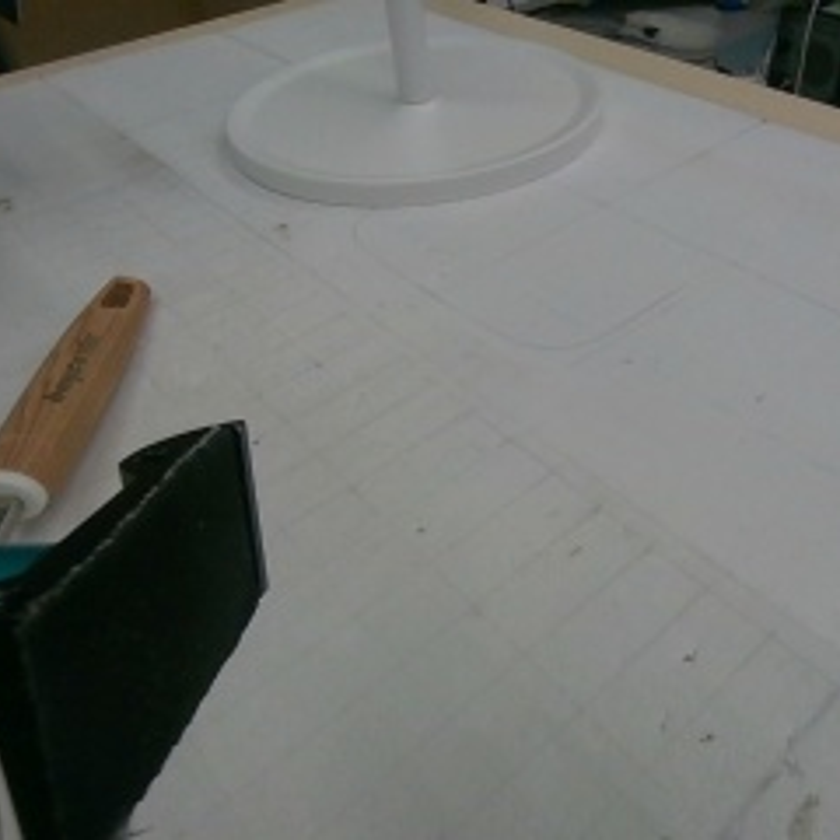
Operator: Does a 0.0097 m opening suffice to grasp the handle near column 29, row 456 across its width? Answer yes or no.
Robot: no
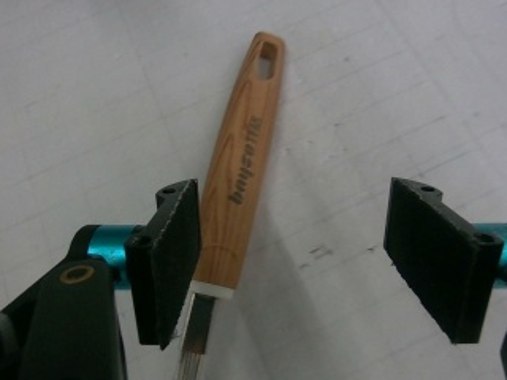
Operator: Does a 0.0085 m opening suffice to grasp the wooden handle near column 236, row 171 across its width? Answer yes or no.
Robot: no
